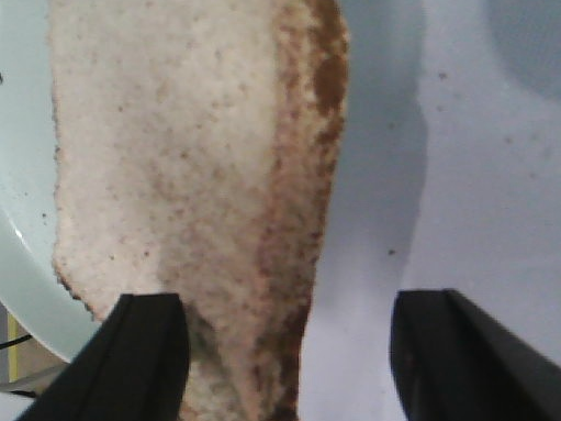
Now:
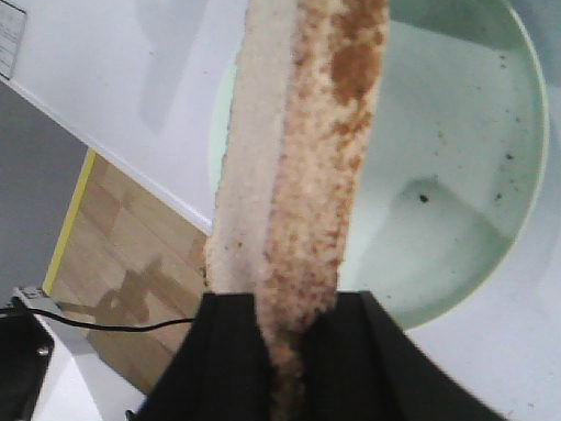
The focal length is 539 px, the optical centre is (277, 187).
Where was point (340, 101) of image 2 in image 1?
moved
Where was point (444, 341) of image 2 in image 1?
hidden
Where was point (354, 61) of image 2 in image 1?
moved
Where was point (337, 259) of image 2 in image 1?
moved
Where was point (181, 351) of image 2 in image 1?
on the gripper
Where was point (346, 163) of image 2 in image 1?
moved
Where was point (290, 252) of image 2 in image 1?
moved
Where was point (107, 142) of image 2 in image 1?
out of view
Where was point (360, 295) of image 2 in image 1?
on the gripper
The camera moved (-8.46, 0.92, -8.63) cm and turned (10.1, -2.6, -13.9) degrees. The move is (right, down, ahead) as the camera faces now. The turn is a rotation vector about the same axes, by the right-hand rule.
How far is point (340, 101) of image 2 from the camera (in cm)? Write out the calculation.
Same point in image 1: it moved, so can't triangulate
Estimated depth ~ 9.8 cm
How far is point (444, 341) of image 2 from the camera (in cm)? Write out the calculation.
Same point in image 1: hidden, so can't triangulate
Estimated depth ~ 24.4 cm
